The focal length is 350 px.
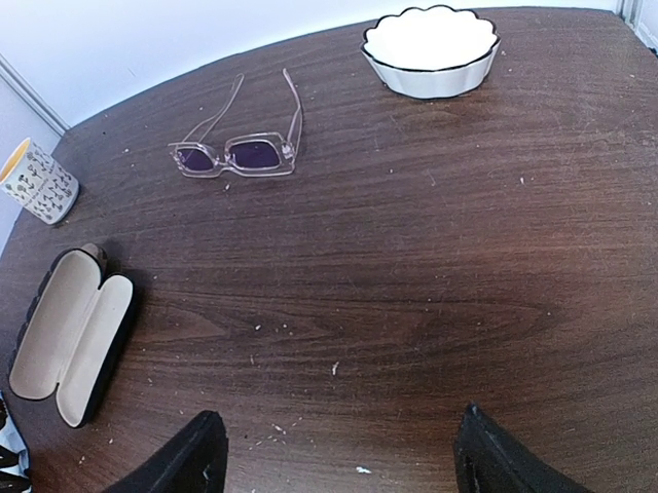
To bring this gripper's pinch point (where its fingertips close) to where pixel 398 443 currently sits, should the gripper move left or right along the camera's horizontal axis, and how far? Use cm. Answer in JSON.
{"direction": "right", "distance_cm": 3.7}

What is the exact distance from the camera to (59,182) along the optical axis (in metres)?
0.40

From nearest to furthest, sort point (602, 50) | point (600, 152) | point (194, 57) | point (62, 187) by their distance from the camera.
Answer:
point (600, 152), point (602, 50), point (62, 187), point (194, 57)

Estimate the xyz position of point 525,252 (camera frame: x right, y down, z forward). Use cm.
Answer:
(13.2, 0.6, 21.5)

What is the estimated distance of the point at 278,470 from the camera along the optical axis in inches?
7.54

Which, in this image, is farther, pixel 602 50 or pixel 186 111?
pixel 186 111

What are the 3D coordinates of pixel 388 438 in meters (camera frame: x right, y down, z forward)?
(0.032, 0.116, 0.186)

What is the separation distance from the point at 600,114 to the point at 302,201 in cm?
29.6

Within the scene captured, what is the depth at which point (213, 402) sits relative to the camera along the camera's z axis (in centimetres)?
22.7

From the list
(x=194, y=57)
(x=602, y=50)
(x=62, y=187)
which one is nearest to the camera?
(x=602, y=50)

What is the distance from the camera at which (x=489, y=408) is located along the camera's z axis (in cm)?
17.6

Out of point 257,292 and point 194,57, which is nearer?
point 257,292

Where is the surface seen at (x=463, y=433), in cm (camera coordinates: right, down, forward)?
(3.8, 5.6, 8.8)

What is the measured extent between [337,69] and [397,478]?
40.6 centimetres

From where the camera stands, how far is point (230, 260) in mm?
285

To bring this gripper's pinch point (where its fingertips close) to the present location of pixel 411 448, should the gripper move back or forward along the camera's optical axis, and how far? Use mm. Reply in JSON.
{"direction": "forward", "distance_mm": 87}

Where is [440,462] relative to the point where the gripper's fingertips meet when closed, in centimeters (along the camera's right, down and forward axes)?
(6.0, 7.3, 7.7)

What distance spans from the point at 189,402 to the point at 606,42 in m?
0.59

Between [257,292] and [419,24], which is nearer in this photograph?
[257,292]

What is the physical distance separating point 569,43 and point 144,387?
577 millimetres

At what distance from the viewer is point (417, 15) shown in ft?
1.08

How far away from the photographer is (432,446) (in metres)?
0.18

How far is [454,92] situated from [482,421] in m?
0.30

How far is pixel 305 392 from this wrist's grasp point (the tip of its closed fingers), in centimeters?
13.1

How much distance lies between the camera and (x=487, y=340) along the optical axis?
0.20 m

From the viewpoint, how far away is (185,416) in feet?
0.74

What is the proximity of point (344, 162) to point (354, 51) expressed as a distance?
0.19m
